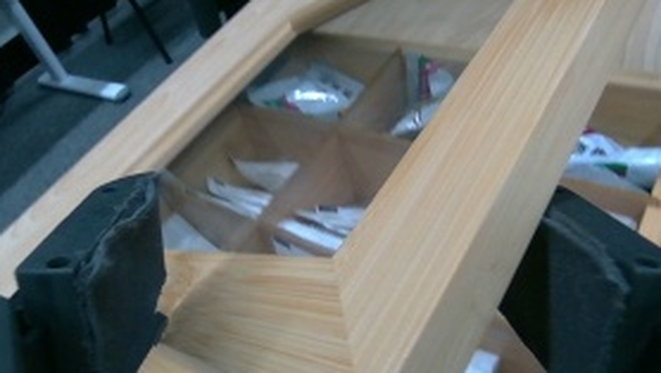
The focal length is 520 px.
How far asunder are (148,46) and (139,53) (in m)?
0.05

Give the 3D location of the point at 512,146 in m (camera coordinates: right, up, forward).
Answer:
(0.027, 0.006, 0.079)

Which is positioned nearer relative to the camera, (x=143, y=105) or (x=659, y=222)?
(x=659, y=222)

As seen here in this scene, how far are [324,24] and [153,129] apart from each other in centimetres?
18.7

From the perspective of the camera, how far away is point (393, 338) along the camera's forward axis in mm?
64

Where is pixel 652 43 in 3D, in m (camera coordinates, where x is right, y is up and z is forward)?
(0.223, 0.098, 0.383)

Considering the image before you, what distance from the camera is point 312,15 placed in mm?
343

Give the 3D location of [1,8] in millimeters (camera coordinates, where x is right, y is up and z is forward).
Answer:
(-1181, 641, 1797)

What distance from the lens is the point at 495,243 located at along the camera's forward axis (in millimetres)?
71

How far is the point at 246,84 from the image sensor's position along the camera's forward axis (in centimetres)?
31.4

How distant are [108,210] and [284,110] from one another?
0.21 metres

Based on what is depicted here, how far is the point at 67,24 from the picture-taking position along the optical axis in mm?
2176

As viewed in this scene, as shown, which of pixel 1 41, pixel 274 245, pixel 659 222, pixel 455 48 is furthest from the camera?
pixel 1 41

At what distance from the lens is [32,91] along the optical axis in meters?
2.01

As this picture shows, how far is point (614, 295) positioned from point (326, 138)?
0.672ft

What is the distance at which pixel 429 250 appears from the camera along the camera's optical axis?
7.2 centimetres

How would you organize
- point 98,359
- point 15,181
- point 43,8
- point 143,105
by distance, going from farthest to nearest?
point 43,8 > point 15,181 > point 143,105 > point 98,359

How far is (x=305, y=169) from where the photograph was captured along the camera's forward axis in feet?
0.83

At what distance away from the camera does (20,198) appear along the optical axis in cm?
153.2

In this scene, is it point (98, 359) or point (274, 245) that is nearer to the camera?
point (98, 359)

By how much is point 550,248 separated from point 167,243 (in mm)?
224

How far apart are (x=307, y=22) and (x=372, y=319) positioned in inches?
11.92

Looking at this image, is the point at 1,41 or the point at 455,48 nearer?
the point at 455,48
